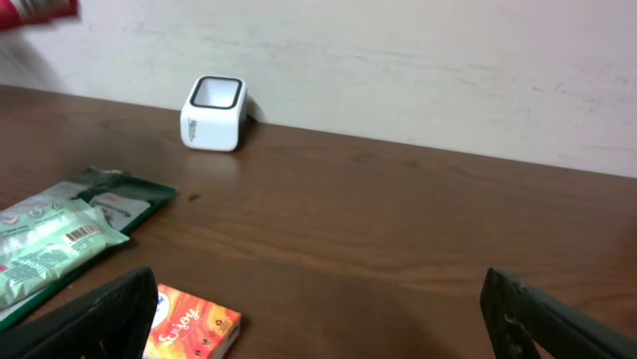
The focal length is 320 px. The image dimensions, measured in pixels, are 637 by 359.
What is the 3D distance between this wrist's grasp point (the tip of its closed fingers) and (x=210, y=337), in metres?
0.158

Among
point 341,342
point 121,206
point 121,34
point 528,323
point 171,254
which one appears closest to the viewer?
point 528,323

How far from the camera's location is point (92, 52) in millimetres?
611

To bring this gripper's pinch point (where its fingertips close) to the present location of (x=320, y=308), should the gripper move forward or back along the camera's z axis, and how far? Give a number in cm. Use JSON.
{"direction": "forward", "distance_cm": 18.7}

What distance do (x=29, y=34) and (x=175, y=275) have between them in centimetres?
63.9

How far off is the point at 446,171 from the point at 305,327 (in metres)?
0.372

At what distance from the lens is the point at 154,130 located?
1.808 feet

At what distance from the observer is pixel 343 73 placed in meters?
0.558

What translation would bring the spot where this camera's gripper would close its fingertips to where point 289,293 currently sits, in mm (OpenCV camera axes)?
(-24, 70, 198)

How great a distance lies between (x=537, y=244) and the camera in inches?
15.24

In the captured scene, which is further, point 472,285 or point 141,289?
point 472,285

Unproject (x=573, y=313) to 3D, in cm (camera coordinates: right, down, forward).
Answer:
(5.5, 2.9, 6.8)

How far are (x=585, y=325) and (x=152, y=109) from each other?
2.282ft

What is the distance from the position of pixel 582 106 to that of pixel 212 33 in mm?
633

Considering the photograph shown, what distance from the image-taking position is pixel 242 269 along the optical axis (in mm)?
310

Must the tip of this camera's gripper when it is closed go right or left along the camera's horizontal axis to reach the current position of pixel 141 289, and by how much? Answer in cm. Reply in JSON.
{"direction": "left", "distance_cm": 4.8}

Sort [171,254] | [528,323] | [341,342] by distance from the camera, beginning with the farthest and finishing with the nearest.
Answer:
1. [171,254]
2. [341,342]
3. [528,323]

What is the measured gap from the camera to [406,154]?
1.860 ft

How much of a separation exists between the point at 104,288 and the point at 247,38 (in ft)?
1.801

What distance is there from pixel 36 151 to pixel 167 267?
0.325 m

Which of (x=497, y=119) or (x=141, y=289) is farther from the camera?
(x=497, y=119)

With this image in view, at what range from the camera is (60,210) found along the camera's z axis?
11.87 inches

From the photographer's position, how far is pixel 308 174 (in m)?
0.476

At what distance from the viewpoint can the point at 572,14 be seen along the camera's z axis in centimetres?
46.6

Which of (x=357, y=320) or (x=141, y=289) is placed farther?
(x=357, y=320)

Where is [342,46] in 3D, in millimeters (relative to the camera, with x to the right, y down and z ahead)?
(46, -219, 536)

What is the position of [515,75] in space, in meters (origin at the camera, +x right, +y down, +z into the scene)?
(0.322, -0.166, 0.517)
